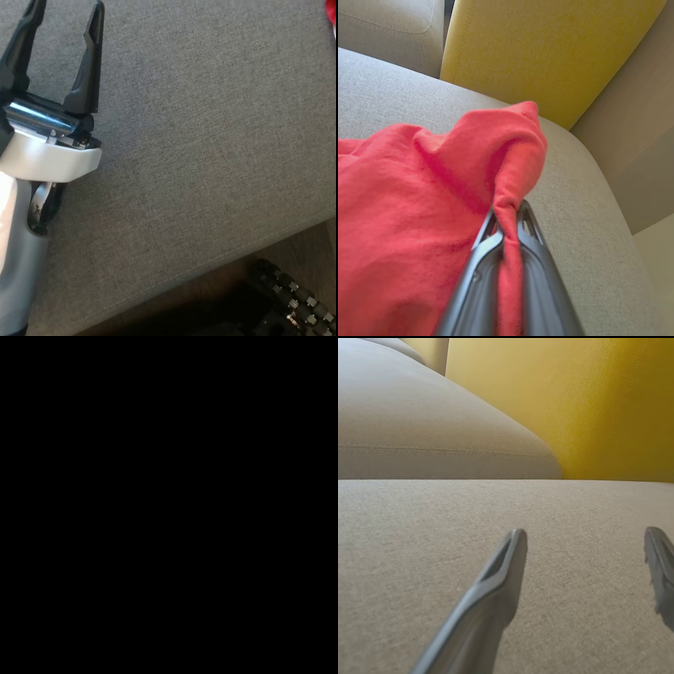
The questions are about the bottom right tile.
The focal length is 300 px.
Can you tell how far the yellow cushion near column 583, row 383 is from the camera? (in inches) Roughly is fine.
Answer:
23
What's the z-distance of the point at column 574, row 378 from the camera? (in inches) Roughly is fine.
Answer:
24
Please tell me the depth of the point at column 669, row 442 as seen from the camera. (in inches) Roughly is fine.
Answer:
24
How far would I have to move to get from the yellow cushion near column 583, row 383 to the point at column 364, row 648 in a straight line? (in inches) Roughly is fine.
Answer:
24
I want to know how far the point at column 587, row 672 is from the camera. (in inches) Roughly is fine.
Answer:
5
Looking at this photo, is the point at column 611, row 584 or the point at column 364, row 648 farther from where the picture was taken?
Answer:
point at column 611, row 584
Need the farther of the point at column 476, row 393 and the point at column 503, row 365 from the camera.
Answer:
point at column 476, row 393
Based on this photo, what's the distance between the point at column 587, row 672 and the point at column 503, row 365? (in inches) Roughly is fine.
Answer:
36
